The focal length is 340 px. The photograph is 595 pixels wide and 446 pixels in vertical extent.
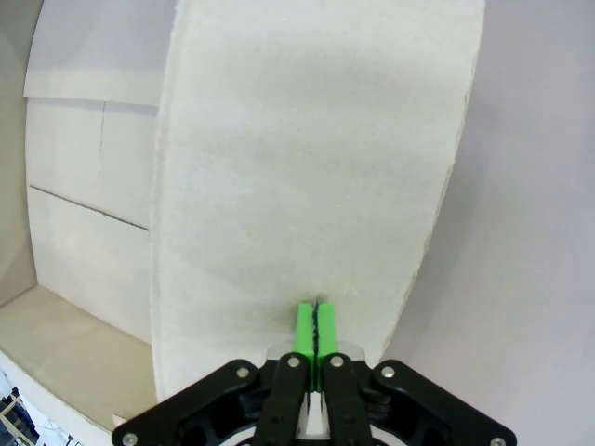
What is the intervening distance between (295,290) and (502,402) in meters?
0.26

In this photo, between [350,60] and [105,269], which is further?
[105,269]

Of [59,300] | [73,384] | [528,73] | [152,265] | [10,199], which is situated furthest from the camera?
[59,300]

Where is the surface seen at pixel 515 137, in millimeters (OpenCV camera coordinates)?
(140, -58, 175)

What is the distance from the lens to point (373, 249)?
0.12 m

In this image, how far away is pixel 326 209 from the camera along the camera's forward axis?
11.6 centimetres

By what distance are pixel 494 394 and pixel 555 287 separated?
113 millimetres

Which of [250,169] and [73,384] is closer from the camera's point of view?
[250,169]

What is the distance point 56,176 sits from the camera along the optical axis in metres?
0.26

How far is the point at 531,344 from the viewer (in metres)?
0.21

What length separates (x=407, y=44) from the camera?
3.73 inches

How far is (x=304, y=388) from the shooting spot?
87 mm

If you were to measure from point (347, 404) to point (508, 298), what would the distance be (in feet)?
0.64

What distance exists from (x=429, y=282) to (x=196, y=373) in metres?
0.16

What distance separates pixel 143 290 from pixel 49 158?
0.16 meters

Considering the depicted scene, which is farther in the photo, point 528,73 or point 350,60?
point 528,73

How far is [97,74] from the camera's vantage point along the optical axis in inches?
8.47

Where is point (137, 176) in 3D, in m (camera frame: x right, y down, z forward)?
(-0.125, -0.041, 0.237)

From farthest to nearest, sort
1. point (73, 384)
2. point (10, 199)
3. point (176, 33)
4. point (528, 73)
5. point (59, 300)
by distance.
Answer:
point (59, 300)
point (10, 199)
point (73, 384)
point (528, 73)
point (176, 33)

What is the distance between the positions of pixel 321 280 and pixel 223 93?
0.08m

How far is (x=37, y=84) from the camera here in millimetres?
228

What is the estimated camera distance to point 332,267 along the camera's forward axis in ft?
0.41

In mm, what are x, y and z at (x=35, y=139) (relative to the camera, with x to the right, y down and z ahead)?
(-262, -89, 250)
